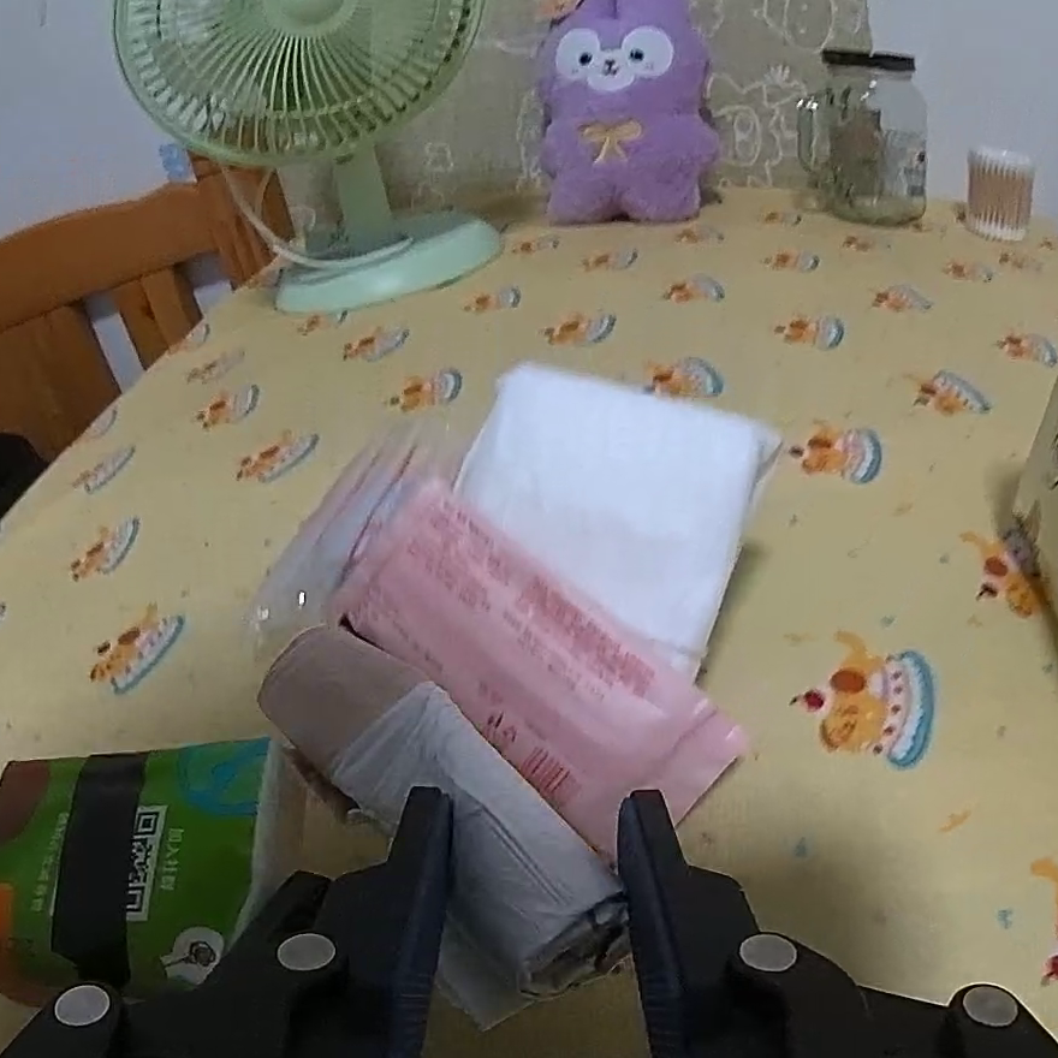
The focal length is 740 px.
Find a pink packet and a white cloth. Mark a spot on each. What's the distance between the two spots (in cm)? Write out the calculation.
Pink packet: at (556, 685), depth ≈ 15.4 cm
White cloth: at (630, 489), depth ≈ 16.3 cm
Offset in the image plane ≈ 4.6 cm
Depth offset = 16.3 − 15.4 = 0.9 cm
Straight-line distance = √(offset in the image plane² + depth offset²) = √(4.6² + 0.9²) = 4.7 cm
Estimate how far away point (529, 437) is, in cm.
17.1
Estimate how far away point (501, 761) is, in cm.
12.8
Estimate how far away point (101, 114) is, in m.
0.538
